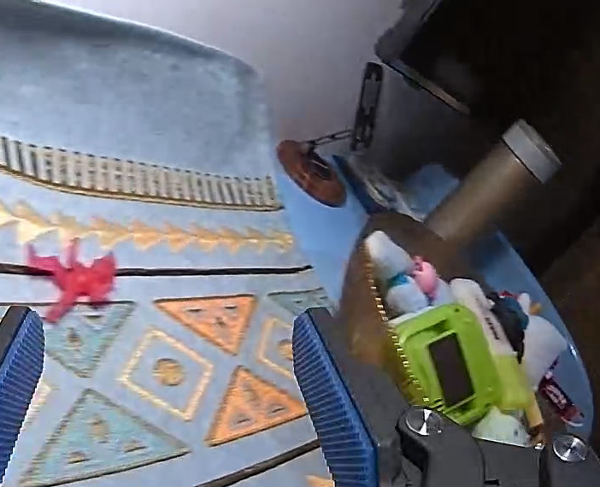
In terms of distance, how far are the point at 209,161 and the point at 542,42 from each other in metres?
0.359

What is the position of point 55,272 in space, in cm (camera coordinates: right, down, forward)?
(-12.3, 1.7, 24.6)

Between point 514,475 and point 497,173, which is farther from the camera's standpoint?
point 497,173

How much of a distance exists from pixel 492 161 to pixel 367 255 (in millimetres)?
273

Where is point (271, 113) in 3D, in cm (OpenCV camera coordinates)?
(-2.7, -12.9, 51.4)

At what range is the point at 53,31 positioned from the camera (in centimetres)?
25.6

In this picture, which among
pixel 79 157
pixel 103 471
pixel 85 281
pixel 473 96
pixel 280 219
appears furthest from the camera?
pixel 473 96

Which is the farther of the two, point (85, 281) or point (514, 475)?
point (85, 281)

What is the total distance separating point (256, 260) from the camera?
385mm

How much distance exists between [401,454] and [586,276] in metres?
2.446

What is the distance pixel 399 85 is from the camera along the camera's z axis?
0.596 m

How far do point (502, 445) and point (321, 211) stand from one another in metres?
0.442

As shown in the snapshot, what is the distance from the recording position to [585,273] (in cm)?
210.8

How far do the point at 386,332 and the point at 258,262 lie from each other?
0.448 ft

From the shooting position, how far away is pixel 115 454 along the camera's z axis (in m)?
0.210

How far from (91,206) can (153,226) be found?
0.045 m

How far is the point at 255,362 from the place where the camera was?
31.3 centimetres

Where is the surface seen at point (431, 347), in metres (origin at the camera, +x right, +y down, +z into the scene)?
(0.074, 0.057, 0.281)

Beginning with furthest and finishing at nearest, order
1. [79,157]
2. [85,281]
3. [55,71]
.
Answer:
[79,157] → [55,71] → [85,281]

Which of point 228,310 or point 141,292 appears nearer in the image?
point 141,292

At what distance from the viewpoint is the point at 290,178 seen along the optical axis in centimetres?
52.2

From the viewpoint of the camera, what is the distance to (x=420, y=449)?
0.262ft

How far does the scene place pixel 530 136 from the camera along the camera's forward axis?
49.4cm
